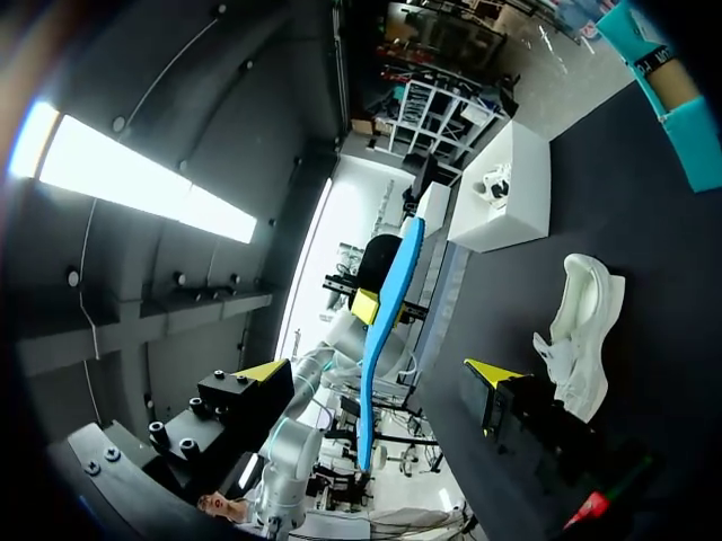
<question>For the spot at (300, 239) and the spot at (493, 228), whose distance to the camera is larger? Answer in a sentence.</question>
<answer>When the spot at (300, 239) and the spot at (493, 228) are compared by camera distance, the farther is the spot at (300, 239).</answer>
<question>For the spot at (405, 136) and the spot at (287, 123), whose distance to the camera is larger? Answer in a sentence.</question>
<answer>When the spot at (405, 136) and the spot at (287, 123) are compared by camera distance, the farther is the spot at (405, 136).</answer>
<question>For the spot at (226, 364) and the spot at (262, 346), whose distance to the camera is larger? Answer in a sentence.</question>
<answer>When the spot at (226, 364) and the spot at (262, 346) are compared by camera distance, the farther is the spot at (262, 346).</answer>
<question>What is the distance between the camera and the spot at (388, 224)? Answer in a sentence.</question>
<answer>The camera sees the spot at (388, 224) at a depth of 4.27 m.</answer>
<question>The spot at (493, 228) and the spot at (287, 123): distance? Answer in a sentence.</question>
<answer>Between the spot at (493, 228) and the spot at (287, 123), the distance is 4.45 m.</answer>
